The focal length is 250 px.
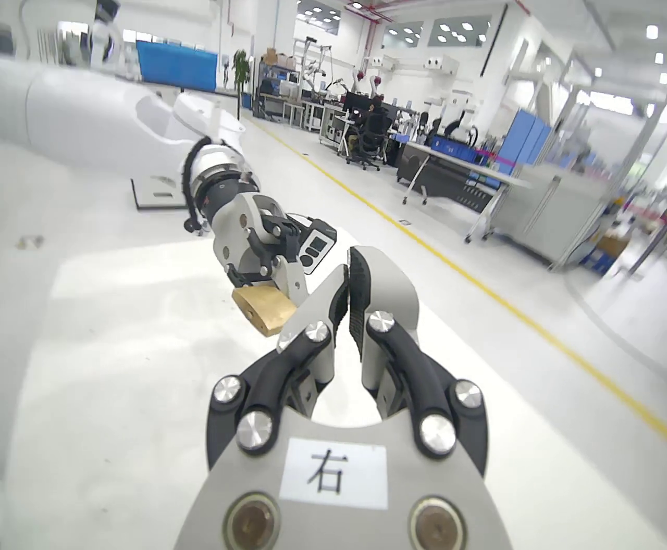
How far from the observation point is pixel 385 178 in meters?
4.47

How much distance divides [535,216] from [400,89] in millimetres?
5307

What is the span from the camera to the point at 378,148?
498.1 cm

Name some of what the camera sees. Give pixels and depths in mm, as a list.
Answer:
- padlock (263, 312): 179 mm

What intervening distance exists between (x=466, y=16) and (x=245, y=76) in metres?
4.80

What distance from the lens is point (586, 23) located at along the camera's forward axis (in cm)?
375.2

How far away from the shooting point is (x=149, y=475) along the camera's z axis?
0.702ft

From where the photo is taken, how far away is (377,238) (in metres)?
2.50

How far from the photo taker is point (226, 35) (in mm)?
4600

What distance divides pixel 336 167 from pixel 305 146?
52.55 inches

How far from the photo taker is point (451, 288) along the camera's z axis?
2.02 meters

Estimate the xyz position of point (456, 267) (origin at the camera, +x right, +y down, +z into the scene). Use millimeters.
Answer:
(1066, 58, 2315)

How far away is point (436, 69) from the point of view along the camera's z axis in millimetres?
5619

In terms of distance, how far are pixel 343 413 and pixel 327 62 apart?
756.4 centimetres

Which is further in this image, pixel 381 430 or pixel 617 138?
pixel 617 138

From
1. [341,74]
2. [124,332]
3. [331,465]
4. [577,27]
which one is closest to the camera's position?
[331,465]

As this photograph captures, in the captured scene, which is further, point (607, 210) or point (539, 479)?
point (607, 210)

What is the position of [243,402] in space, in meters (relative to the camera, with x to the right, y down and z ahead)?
(-0.027, 0.038, 0.066)
